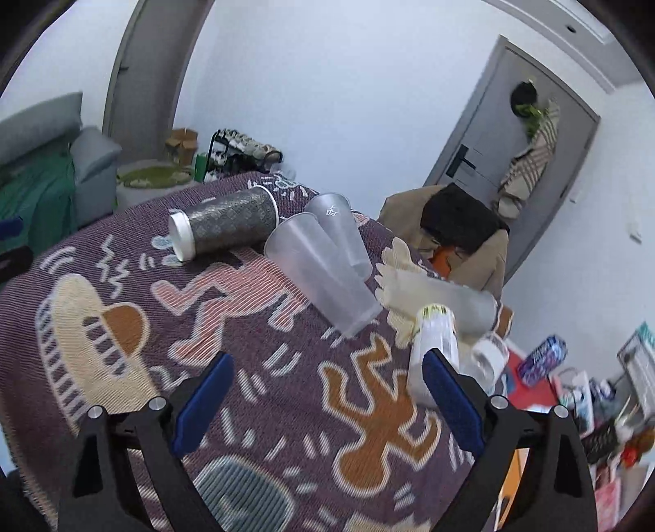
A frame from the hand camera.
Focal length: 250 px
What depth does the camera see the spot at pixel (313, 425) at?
Its depth is about 20.4 centimeters.
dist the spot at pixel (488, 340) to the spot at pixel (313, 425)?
Approximately 27.6 centimeters.
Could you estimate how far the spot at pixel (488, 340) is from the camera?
I'd estimate 30.9 centimeters.
